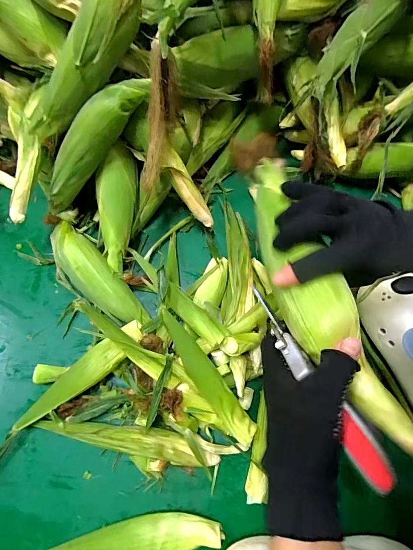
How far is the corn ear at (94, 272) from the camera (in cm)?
49.2
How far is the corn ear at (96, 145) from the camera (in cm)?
45.9
